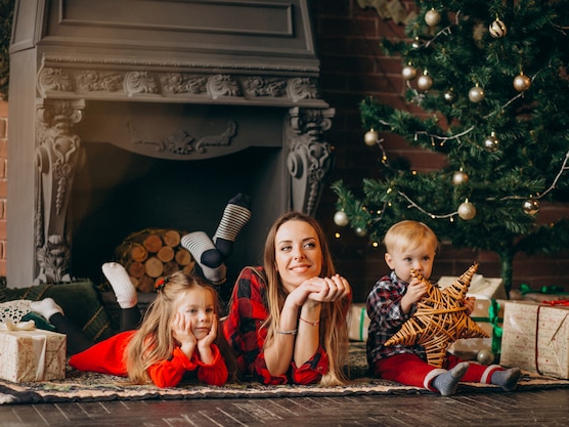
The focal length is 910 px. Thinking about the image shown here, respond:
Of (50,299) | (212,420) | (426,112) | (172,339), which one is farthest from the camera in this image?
(426,112)

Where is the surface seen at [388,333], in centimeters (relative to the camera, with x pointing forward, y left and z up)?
(321, -37, -42)

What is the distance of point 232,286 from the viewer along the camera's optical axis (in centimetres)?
434

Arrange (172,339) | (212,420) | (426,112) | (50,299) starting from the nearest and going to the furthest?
(212,420) → (172,339) → (50,299) → (426,112)

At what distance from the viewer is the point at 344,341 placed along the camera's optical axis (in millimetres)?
3049

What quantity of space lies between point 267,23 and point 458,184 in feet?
3.78

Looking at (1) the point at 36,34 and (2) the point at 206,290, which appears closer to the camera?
(2) the point at 206,290

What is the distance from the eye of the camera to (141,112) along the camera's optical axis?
4027 mm

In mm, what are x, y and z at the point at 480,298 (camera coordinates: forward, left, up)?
(3770, -812, -352)

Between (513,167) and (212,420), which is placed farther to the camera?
(513,167)

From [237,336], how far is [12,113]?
179 cm

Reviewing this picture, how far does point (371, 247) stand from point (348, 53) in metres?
1.04

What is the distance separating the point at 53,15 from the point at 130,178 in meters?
0.90

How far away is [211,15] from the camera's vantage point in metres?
4.11

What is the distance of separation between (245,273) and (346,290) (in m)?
0.47

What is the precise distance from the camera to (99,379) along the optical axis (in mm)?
3089

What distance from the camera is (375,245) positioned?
4.13m

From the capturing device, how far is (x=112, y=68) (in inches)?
154

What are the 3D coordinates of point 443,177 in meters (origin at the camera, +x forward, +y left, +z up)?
(4.15, -0.73, 0.16)

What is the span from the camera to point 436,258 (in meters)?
5.04

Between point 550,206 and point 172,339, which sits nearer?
point 172,339

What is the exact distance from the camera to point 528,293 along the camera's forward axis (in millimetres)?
4384

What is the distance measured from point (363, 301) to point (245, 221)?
4.34 feet
